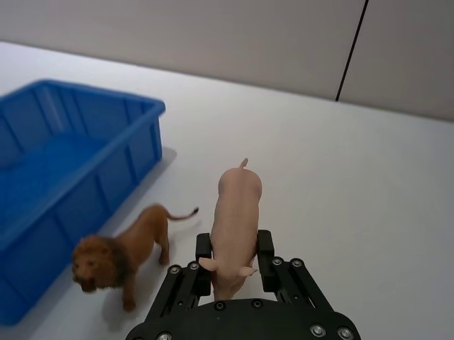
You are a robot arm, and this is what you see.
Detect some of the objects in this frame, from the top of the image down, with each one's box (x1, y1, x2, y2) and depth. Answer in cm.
- blue plastic bin: [0, 81, 165, 324]; 34.7 cm
- brown toy lion: [72, 204, 199, 311]; 16.7 cm

